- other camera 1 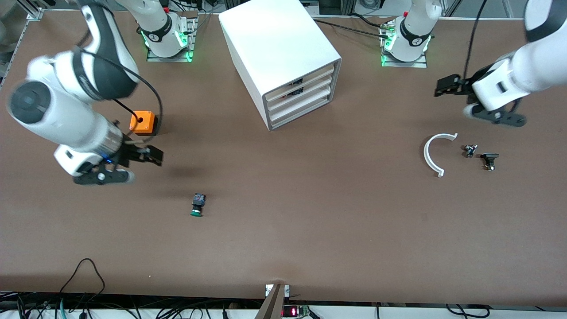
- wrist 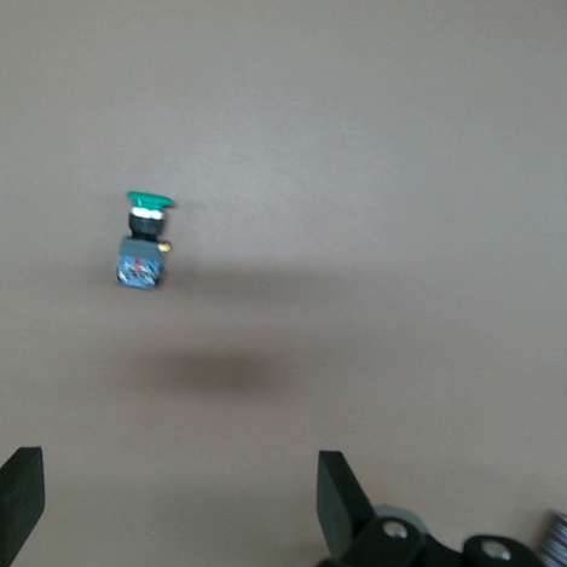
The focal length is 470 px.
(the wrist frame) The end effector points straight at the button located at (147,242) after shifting 4.4 cm to the left and 7.4 cm up.
